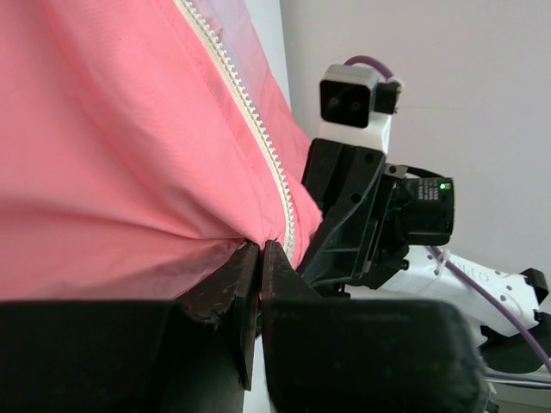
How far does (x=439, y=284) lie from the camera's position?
382 mm

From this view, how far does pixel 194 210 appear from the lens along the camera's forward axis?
5.35 inches

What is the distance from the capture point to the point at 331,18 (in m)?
0.75

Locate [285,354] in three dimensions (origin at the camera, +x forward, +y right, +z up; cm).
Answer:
(3.1, 0.1, -1.3)

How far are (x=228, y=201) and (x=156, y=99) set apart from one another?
1.81 inches

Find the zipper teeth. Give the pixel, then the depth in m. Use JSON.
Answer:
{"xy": [259, 138], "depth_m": 0.147}

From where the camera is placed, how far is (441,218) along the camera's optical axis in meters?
0.31

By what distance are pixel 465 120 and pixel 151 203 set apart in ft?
2.27

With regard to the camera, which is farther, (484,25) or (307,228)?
(484,25)

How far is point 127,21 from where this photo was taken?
11.6 centimetres

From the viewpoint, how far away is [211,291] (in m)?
0.09

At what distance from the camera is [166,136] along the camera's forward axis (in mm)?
125

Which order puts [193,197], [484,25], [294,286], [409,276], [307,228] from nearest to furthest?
[294,286] < [193,197] < [307,228] < [409,276] < [484,25]

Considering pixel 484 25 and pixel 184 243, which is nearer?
pixel 184 243

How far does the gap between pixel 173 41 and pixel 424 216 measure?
0.872 ft

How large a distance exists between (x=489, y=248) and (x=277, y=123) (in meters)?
0.49

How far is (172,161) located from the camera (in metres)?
0.13

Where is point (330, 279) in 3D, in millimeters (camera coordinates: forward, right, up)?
(237, 38, -49)
